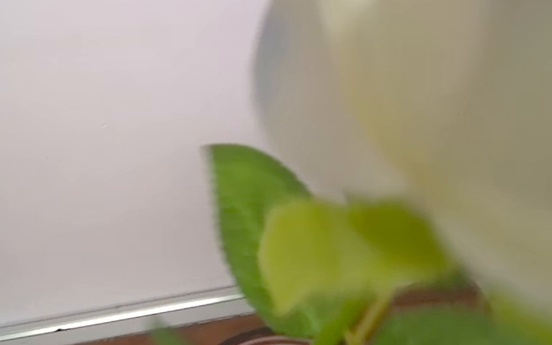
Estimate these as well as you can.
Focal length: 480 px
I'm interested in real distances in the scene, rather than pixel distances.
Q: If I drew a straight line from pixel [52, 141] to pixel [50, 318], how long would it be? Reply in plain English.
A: I'd say 20.5cm.
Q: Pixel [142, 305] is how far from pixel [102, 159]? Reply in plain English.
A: My estimate is 17.0cm.
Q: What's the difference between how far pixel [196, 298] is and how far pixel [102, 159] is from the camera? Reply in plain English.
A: 9.8cm, approximately.
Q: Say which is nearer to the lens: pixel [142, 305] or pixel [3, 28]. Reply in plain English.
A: That would be pixel [3, 28].
